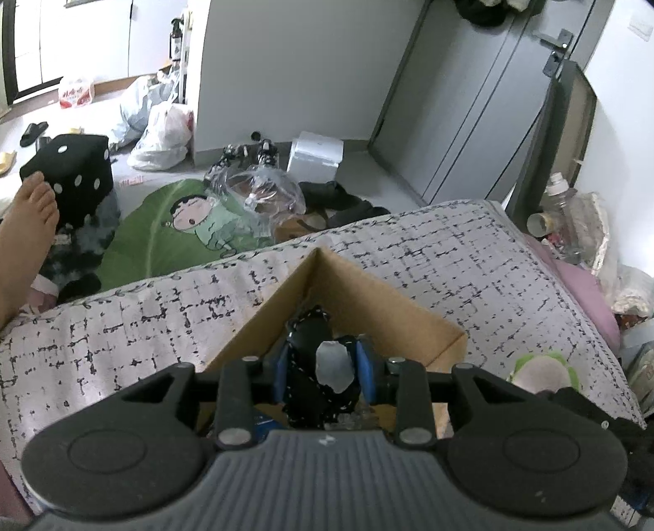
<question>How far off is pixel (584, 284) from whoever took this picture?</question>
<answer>About 502 millimetres</answer>
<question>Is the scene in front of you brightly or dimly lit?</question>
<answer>Brightly lit</answer>
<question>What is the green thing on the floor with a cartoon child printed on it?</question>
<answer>It looks like a green mat or rug.</answer>
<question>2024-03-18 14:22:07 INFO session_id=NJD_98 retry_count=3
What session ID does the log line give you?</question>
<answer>The session ID is NJD_98.</answer>
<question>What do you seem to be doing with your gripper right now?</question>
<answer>I seem to be handling a dark, white-dotted item at the open box.</answer>
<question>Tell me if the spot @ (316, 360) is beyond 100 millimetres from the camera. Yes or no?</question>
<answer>Yes</answer>
